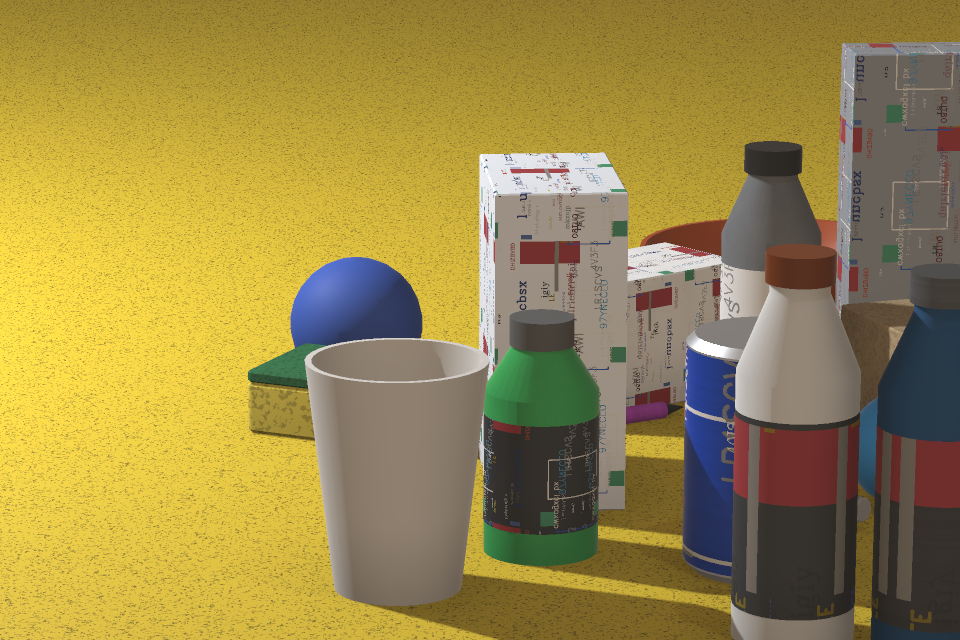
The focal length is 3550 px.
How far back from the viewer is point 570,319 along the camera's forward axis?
64.03 inches

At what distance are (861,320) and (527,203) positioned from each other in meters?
0.250

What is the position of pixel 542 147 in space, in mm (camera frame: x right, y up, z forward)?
(46, 128, 2636)

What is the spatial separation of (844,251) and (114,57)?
1188 mm

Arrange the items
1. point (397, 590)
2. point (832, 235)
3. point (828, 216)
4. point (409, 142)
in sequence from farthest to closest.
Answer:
point (409, 142), point (828, 216), point (832, 235), point (397, 590)

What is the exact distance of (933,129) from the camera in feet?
6.398

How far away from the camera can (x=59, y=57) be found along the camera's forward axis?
9.945 feet

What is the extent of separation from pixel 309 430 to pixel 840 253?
0.341m

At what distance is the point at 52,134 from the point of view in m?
2.682

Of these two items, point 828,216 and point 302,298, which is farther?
point 828,216

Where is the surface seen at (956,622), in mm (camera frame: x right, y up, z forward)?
(201, -127, 1492)

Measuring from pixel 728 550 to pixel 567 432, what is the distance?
0.301 ft

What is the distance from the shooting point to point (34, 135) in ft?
8.786

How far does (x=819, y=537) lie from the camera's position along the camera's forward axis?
1.500m

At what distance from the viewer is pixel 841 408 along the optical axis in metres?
1.492

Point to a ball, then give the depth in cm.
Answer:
(355, 304), 190.5 cm

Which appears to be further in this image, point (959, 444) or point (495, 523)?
point (495, 523)

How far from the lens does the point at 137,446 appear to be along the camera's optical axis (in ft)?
6.001

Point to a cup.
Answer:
(397,463)
